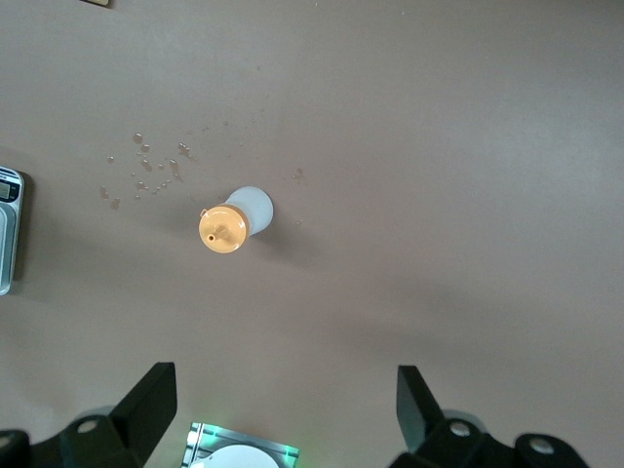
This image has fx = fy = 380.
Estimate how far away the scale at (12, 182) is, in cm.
60.2
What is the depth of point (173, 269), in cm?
59.7
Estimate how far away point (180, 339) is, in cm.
62.3
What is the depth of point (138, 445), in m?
0.119
